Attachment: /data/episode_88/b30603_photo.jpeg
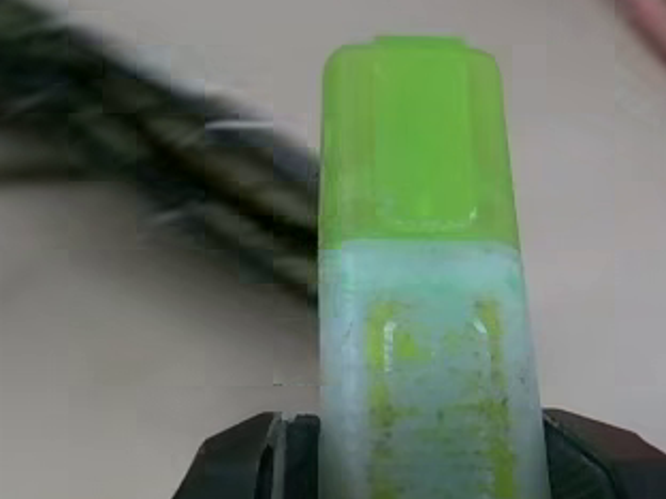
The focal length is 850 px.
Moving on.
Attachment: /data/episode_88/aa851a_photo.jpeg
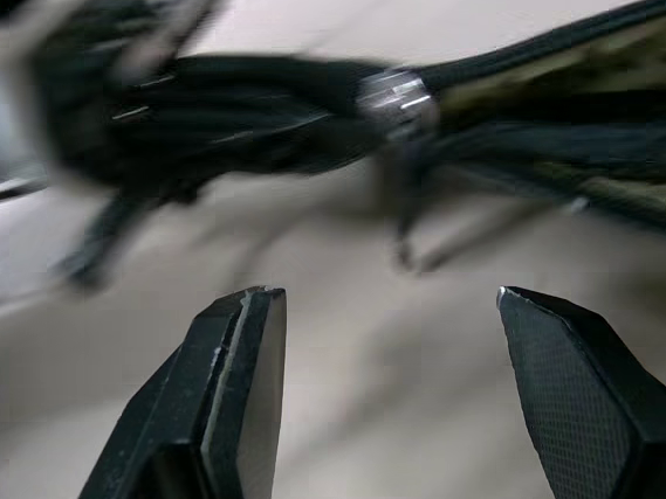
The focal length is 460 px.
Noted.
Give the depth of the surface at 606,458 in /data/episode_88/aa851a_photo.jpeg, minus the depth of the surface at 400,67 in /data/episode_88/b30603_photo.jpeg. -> -51 mm
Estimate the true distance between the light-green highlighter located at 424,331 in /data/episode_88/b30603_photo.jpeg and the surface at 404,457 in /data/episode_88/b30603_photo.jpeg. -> around 15 mm
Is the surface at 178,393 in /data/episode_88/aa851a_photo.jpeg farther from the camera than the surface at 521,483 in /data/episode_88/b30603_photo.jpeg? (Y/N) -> N
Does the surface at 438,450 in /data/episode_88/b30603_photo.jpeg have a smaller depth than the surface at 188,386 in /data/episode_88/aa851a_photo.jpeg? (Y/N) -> N
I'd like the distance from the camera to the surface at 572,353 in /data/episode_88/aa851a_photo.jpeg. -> around 71 mm
